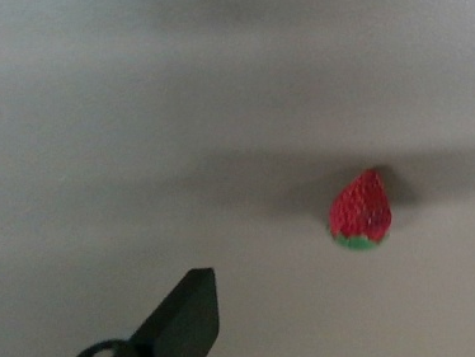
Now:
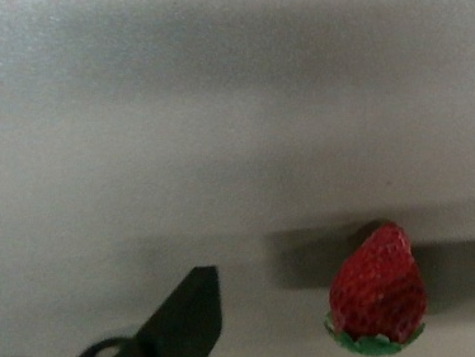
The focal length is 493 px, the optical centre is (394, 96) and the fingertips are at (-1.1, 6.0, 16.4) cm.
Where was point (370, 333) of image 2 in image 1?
[356, 234]
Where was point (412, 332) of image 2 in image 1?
[383, 235]
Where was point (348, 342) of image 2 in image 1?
[341, 240]
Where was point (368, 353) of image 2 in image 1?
[354, 248]
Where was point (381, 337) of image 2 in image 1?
[363, 236]
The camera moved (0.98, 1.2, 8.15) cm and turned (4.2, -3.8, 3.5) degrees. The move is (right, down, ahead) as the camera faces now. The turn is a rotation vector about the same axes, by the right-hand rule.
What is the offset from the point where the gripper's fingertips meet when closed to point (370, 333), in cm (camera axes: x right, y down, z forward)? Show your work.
Same point in image 1: (356, 234)
Lens distortion: small
Without the rotation = (356, 234) rotated by (-4.2, 3.8, -3.5) degrees = (398, 275)
Shift in y = 275 - 333 = -58 px
Pixels from centre = 275 - 96 = 179 px
Depth = (focal length * move down - pixels from centre * move ahead) / shift = (493 * 1.2 - 179 * 8.15) / (-58) = (591.6 - 1458.85) / (-58) = -867.25 / (-58) = 15.0 cm
Right of the camera = (x - centre x) * depth / focal length = (370 - 394) * 15.0 / 493 = -0.7 cm
Down from the camera = (y - centre y) * depth / focal length = (333 - 96) * 15.0 / 493 = 7.2 cm
Offset = (right, down, depth) - fingertips = (-0.7, 7.2, 15.0) - (-1.1, 6.0, 16.4) = (0.4, 1.2, -1.4) cm
Between the fingers? maybe
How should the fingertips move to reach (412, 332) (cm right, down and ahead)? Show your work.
Same point in image 1: (383, 235)
Lens distortion: small
Without the rotation = (383, 235) rotated by (-4.2, 3.8, -3.5) degrees = (426, 275)
Shift in y = 275 - 332 = -57 px
Pixels from centre = 275 - 96 = 179 px
Depth = (focal length * move down - pixels from centre * move ahead) / shift = (493 * 1.2 - 179 * 8.15) / (-57) = (591.6 - 1458.85) / (-57) = -867.25 / (-57) = 15.2 cm
Right of the camera = (x - centre x) * depth / focal length = (412 - 394) * 15.2 / 493 = 0.6 cm
Down from the camera = (y - centre y) * depth / focal length = (332 - 96) * 15.2 / 493 = 7.3 cm
Offset = (right, down, depth) - fingertips = (0.6, 7.3, 15.2) - (-1.1, 6.0, 16.4) = (1.7, 1.3, -1.2) cm
Between the fingers? maybe
